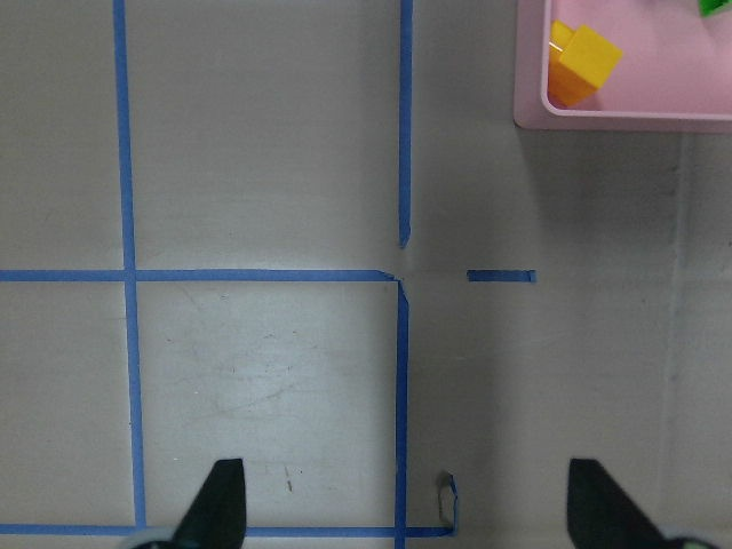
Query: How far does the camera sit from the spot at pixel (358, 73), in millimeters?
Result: About 447 millimeters from the camera.
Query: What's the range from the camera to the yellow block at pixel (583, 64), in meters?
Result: Estimated at 0.382 meters.
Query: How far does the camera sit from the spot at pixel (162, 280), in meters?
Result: About 0.465 meters.
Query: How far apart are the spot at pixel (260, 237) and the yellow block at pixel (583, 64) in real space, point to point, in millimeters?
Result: The distance is about 287 millimeters.
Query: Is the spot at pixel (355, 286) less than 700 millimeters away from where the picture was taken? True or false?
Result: True.
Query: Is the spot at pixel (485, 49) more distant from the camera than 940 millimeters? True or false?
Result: False.
